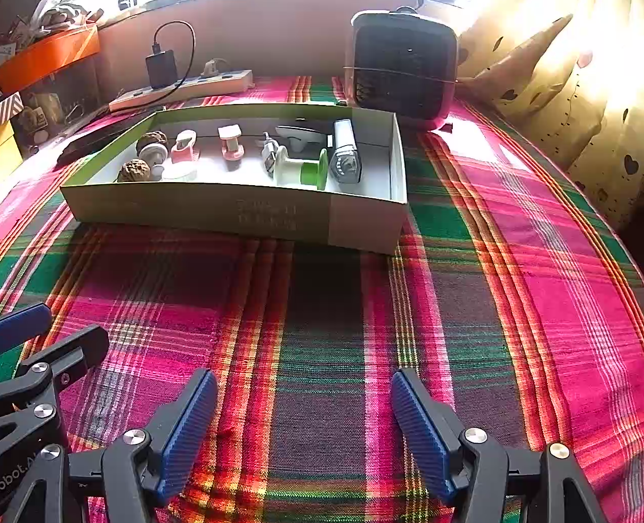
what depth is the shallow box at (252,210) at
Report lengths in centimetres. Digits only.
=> 16.4
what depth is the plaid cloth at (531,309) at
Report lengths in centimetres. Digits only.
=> 15.0
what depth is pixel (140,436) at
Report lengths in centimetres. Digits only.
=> 6.2
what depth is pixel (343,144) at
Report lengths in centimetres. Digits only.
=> 21.1
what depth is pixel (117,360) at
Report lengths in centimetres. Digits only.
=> 12.0
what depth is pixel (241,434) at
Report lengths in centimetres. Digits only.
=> 10.3
